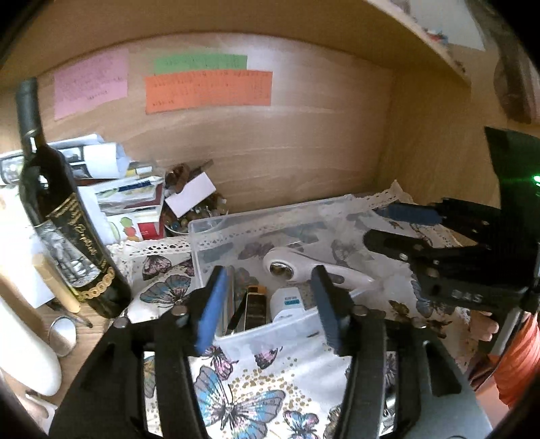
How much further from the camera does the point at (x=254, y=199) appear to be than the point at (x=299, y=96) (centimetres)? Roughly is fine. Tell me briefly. Close to 8 centimeters.
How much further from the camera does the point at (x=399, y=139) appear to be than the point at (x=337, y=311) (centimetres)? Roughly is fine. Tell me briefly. Close to 32 centimeters.
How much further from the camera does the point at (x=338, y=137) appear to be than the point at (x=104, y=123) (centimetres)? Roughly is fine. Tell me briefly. Close to 19 centimeters.
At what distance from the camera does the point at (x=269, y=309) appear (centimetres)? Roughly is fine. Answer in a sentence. That's 22 centimeters.
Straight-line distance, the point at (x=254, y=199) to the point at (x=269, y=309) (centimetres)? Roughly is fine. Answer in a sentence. I'd say 24 centimeters.
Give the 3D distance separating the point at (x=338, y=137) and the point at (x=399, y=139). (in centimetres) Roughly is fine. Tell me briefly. approx 16 centimeters
